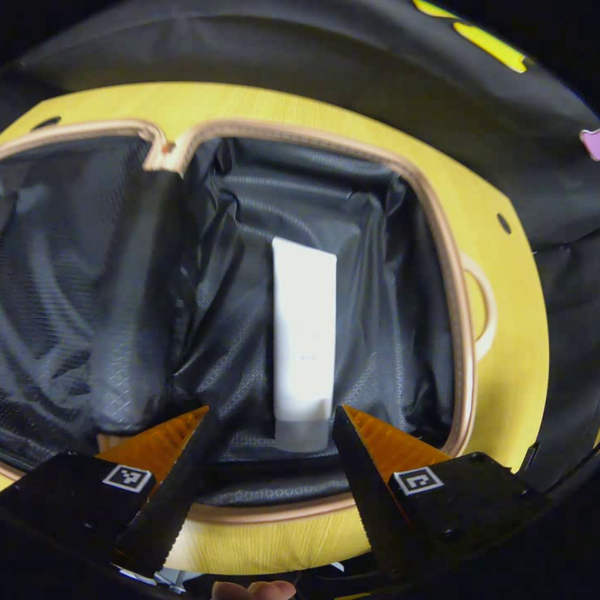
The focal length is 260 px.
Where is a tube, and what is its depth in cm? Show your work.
Position in the image: (305, 265)
Edge pixels: (274, 345), (334, 345)
Apparent span = 334 - 274 = 60 px
Actual span: about 4.2 cm
Depth = focal length * actual span / apparent span = 260 * 4.2 / 60 = 18.2 cm
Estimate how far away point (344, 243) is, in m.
0.222
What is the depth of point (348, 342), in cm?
20.0
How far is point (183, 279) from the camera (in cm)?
15.1
